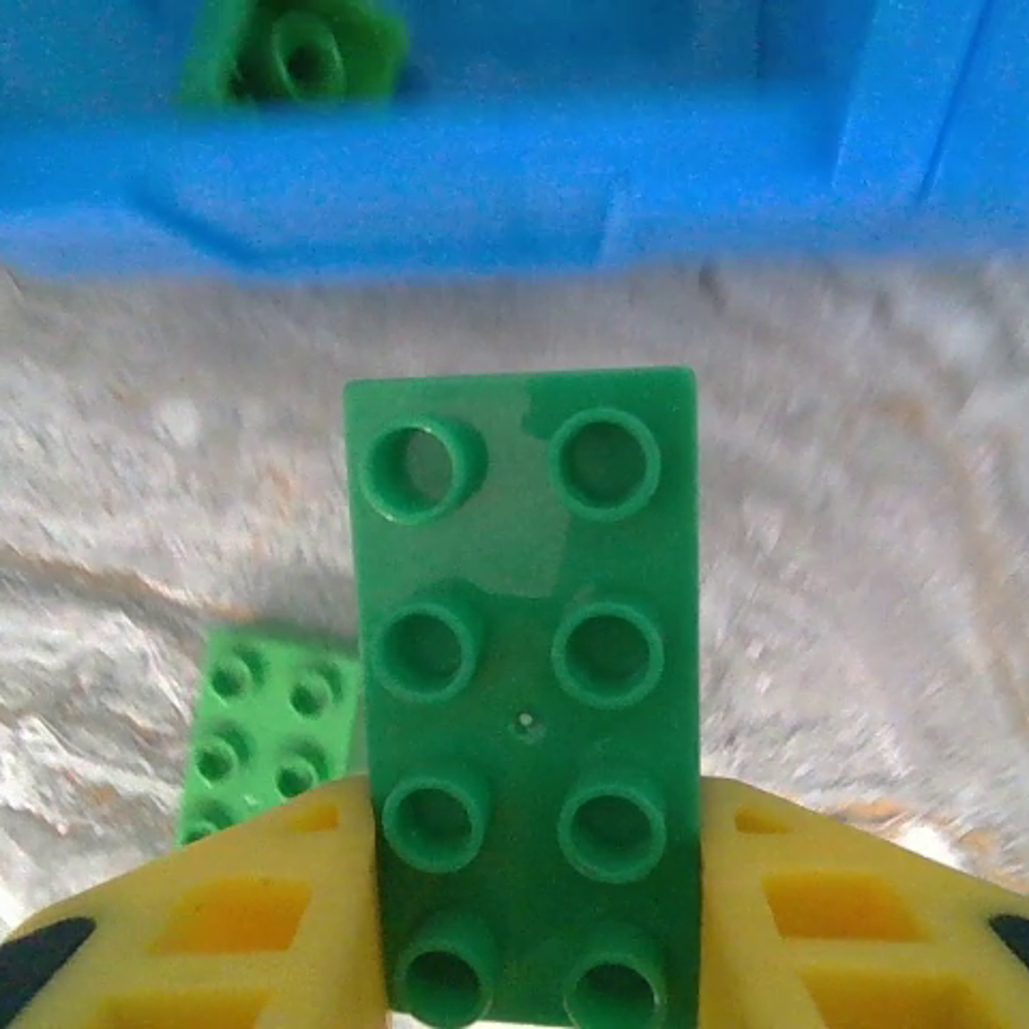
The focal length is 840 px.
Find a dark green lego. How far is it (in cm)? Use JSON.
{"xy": [262, 52], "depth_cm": 15.0}
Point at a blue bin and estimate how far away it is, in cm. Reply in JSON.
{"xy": [590, 133], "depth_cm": 11.6}
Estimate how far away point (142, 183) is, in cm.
12.4
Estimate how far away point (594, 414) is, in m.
0.071
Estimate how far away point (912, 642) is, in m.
0.165
